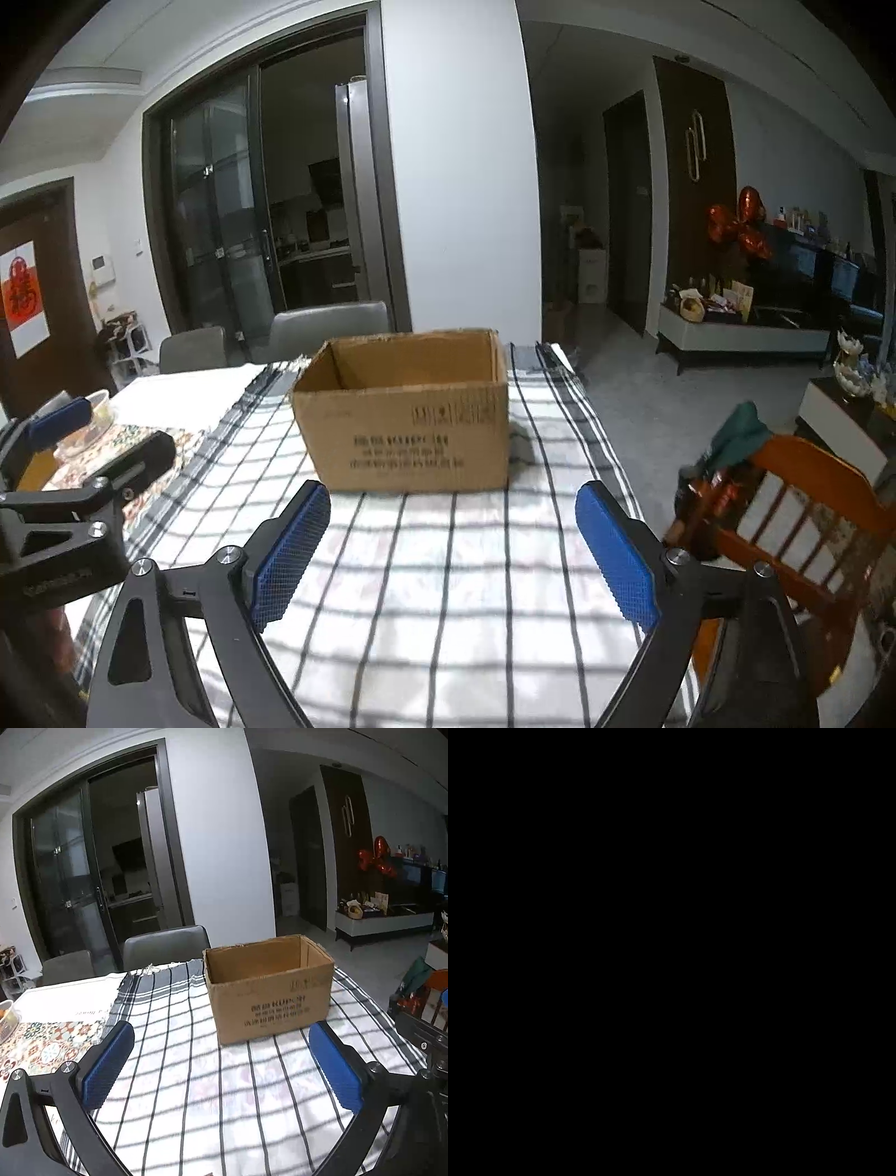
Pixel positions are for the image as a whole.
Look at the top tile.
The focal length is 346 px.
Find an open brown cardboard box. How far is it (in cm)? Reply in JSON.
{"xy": [403, 415], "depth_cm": 34.3}
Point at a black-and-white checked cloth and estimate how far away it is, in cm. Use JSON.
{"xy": [437, 589], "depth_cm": 29.1}
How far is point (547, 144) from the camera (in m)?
2.938
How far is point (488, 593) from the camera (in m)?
0.282
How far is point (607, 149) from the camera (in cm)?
259.5
